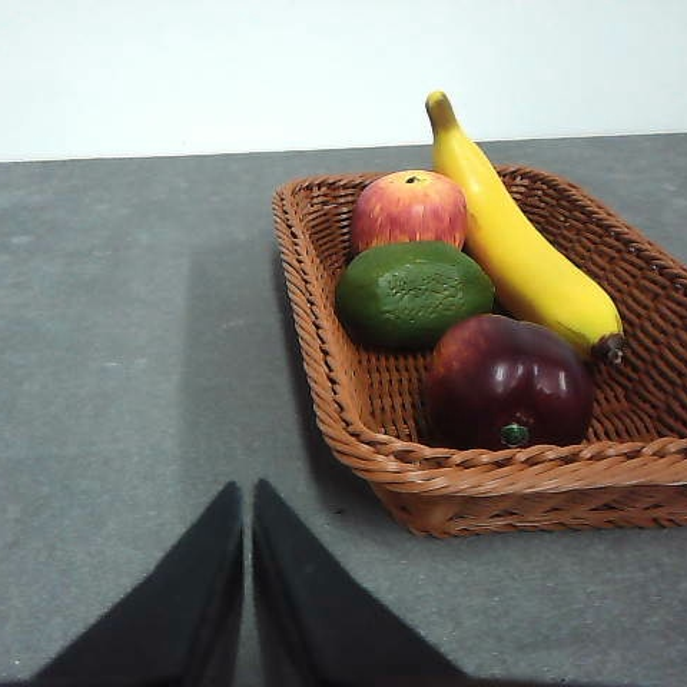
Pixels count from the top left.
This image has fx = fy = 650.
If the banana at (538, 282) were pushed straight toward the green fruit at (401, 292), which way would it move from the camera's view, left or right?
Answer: left
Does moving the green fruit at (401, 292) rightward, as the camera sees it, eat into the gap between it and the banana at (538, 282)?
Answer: yes
